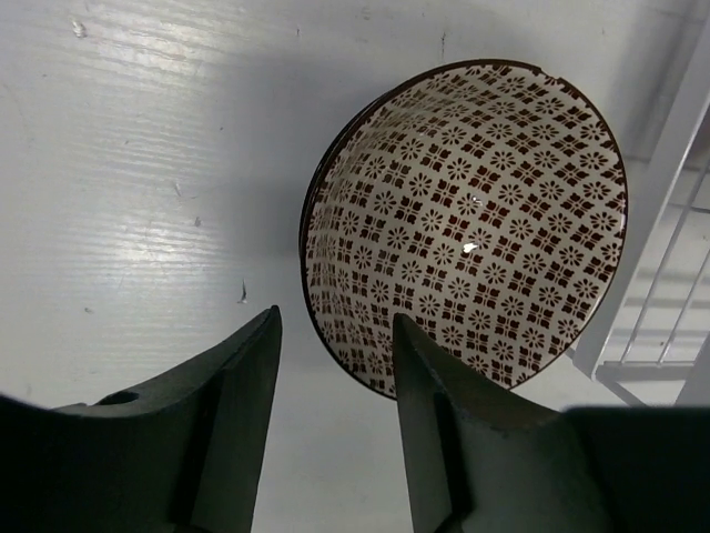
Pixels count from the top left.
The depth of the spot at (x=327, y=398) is 0.25 m.
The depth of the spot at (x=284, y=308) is 0.22 m.
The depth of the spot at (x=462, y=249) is 0.19 m.
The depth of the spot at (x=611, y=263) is 0.16 m.
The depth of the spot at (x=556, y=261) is 0.17 m.
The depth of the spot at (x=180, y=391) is 0.08 m.
